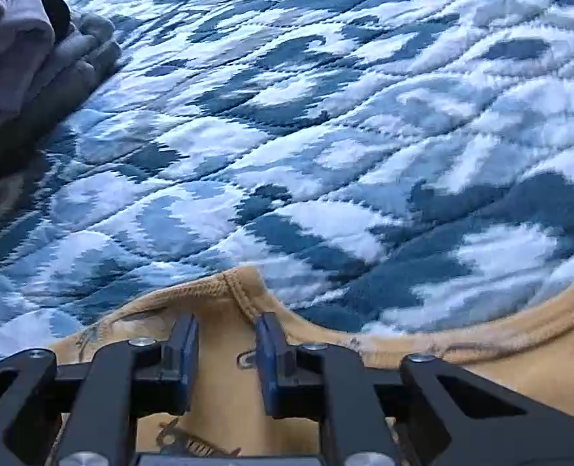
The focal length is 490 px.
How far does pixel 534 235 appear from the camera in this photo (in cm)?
15.9

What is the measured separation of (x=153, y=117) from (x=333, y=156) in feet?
0.396

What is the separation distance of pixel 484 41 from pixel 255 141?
13.5 cm

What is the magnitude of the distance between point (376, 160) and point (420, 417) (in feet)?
0.460

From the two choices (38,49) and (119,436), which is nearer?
(119,436)

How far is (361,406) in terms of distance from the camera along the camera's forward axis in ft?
0.249

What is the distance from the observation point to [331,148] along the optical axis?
215 millimetres

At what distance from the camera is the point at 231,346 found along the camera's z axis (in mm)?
149

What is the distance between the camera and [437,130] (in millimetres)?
203

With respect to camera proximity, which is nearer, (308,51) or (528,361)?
(528,361)

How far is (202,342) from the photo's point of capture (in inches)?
5.97

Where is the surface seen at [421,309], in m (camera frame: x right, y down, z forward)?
(0.045, 0.025, 0.156)

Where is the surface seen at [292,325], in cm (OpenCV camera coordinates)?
(0.2, 3.1, 16.1)

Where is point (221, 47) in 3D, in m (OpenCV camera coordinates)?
(-0.041, -0.122, 0.302)

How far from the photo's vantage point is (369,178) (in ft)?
0.654

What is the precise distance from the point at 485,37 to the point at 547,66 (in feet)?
0.137

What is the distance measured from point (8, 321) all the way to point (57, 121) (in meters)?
0.167

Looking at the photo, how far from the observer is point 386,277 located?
0.554 ft

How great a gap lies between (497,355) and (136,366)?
105 millimetres

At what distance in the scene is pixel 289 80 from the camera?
25.7 cm

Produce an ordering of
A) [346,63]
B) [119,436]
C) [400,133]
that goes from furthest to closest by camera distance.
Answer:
[346,63] → [400,133] → [119,436]

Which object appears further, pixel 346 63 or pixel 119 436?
pixel 346 63

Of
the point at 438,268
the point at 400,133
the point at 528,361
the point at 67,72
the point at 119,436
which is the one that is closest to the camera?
the point at 119,436
